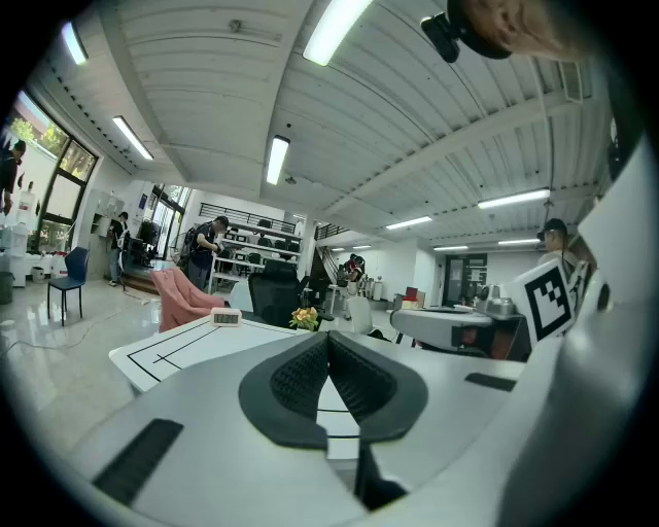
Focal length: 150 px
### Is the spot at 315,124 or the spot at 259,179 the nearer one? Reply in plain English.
The spot at 315,124 is nearer the lens.

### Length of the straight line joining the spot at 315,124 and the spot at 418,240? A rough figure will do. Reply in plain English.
Around 4.8 m, point to point.

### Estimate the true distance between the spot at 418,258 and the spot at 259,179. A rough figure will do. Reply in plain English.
Approximately 5.2 m.

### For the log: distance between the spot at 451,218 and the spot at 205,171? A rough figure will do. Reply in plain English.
They're about 5.8 m apart.

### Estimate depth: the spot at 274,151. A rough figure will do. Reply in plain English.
I'd say 1.7 m.

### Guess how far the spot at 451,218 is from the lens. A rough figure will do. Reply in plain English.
3.2 m from the camera.

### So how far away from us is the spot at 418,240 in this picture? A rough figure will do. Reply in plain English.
Roughly 4.9 m.

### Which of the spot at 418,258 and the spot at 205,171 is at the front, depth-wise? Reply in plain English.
The spot at 205,171 is closest.

